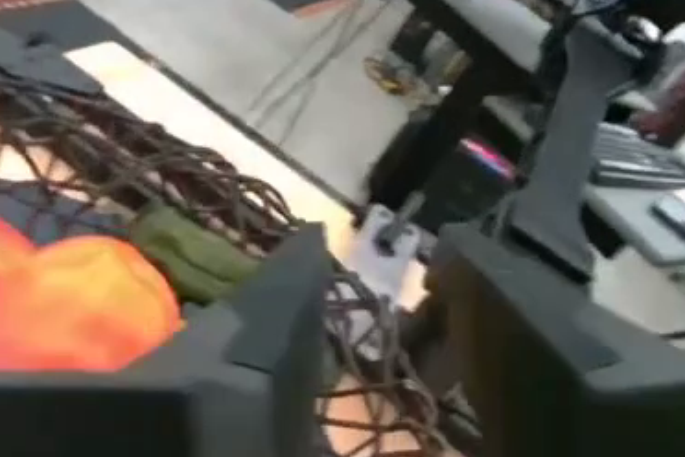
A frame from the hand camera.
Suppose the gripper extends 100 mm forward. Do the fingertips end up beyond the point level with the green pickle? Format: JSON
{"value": false}
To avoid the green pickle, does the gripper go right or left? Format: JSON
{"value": "right"}
